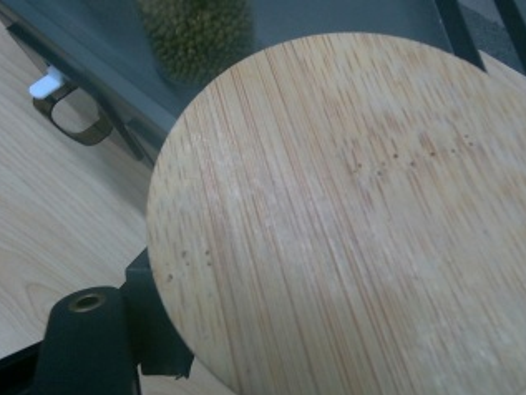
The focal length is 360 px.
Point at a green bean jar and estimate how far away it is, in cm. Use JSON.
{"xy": [199, 30], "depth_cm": 17.7}
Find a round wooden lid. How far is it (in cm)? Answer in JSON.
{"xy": [365, 219], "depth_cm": 6.3}
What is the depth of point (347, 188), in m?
0.065
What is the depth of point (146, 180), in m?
0.312
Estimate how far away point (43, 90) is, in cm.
22.2
